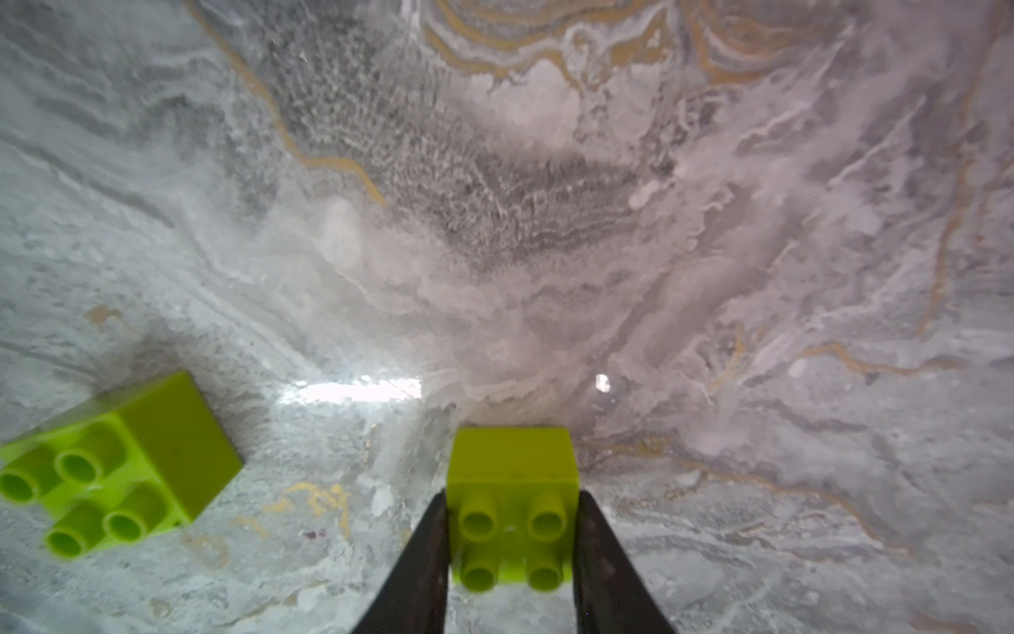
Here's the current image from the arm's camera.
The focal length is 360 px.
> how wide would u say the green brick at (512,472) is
Approximately 3.1 centimetres.
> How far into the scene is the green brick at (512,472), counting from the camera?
Approximately 8.8 centimetres.
